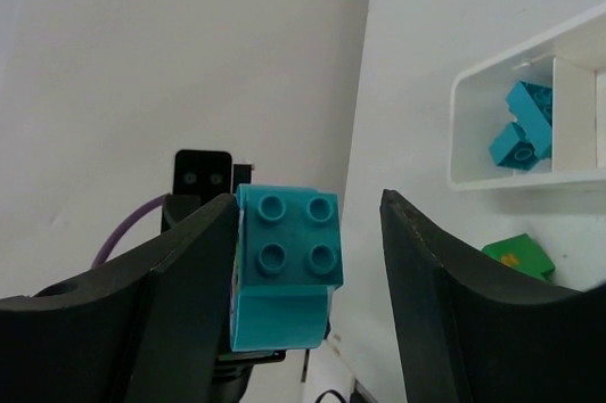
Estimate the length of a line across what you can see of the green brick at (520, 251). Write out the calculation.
Physical size ≈ 4.4 cm
Opposite edges: (499, 241), (555, 269)
Apparent size = √((555 - 499)² + (269 - 241)²) = 63 px
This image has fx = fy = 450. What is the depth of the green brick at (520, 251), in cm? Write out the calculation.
Distance = focal length · physical size / apparent size = 450 · 4.4 / 63 = 31.4 cm
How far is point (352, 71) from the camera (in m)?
0.846
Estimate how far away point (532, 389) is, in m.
0.048
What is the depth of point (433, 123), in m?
0.517
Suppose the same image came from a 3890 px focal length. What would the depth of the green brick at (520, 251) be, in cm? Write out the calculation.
Distance = focal length · physical size / apparent size = 3890 · 4.4 / 63 = 271.7 cm
